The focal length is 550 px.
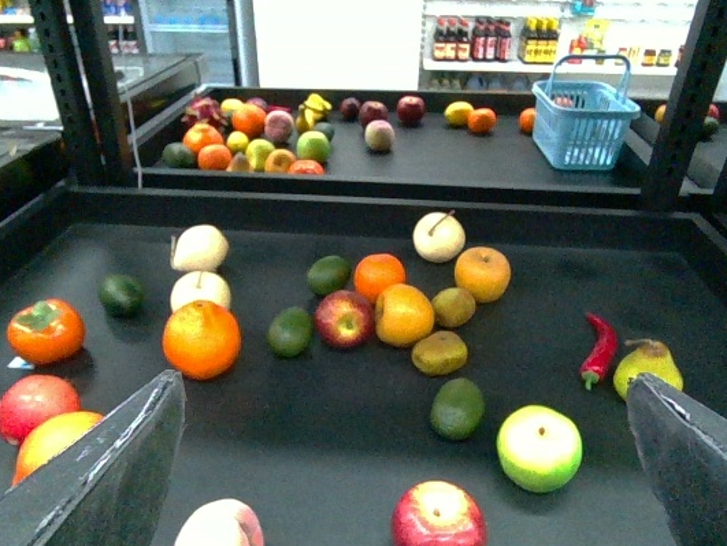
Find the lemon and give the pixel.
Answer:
[457, 114]

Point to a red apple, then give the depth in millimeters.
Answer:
(438, 531), 450 millimeters

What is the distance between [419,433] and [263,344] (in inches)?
10.00

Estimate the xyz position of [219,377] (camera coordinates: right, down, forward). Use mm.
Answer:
(-184, 133, 696)

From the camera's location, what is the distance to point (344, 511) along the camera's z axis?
540 mm

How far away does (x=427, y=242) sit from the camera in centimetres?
95.3

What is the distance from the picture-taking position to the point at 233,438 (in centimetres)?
61.3

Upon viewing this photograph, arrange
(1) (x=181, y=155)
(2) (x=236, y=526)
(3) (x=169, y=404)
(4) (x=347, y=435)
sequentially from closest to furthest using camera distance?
(3) (x=169, y=404) < (2) (x=236, y=526) < (4) (x=347, y=435) < (1) (x=181, y=155)

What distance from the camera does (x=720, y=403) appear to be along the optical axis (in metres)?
0.675

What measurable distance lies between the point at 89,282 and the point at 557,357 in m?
0.728

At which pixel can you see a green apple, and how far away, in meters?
(538, 446), 0.538 meters

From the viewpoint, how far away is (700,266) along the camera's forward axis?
0.935 m

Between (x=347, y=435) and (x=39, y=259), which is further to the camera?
(x=39, y=259)

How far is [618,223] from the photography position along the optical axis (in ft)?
3.293

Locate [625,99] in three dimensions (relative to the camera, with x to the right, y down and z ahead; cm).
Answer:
(70.5, -46.9, 146.4)

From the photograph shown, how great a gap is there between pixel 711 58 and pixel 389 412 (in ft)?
2.525

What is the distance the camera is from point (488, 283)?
0.835 metres

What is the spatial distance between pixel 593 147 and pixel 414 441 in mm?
1097

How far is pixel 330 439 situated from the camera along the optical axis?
2.022ft

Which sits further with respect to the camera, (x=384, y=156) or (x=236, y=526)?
(x=384, y=156)
